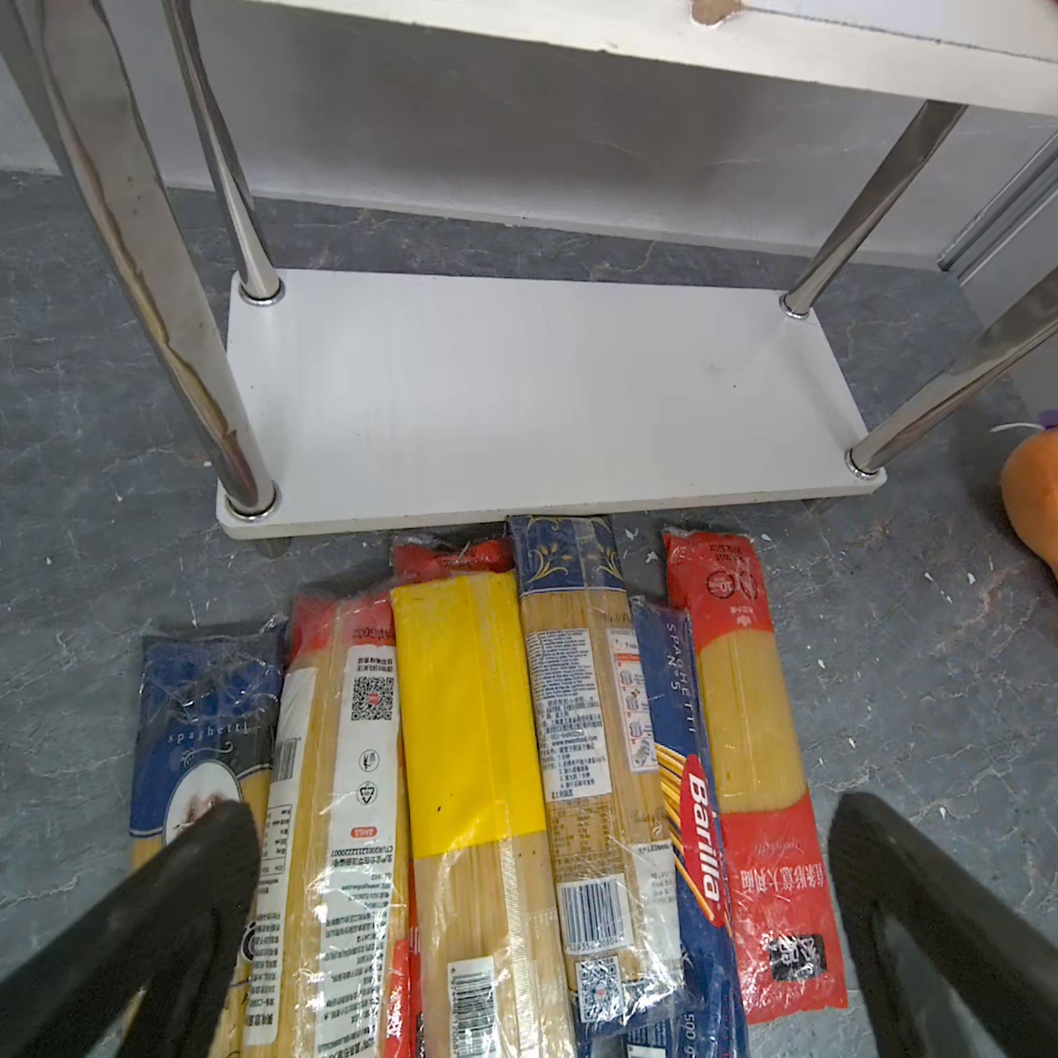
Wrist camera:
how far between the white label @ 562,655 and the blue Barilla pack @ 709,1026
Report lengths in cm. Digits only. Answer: 19.1
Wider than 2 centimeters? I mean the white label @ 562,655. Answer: Yes
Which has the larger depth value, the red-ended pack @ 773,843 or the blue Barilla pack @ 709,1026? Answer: red-ended pack
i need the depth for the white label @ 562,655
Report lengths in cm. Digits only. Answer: 36.0
